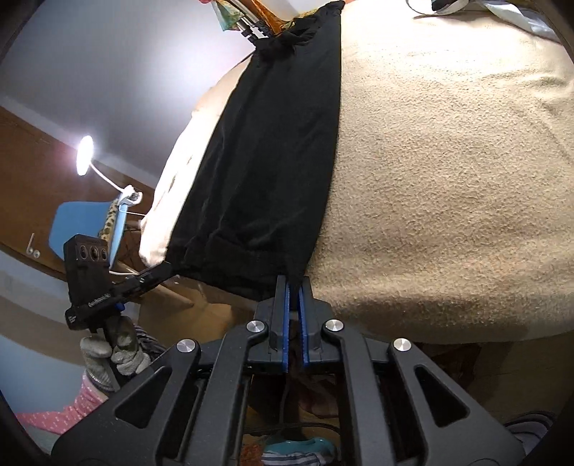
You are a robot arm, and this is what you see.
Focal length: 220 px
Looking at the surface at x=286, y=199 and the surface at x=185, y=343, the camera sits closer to the surface at x=185, y=343.
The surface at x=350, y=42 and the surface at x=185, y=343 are 0.32 m apart.
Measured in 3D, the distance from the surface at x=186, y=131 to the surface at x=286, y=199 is 0.51 m.
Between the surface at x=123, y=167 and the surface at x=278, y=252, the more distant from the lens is the surface at x=123, y=167.
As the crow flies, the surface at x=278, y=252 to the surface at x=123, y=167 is 1.78 m.
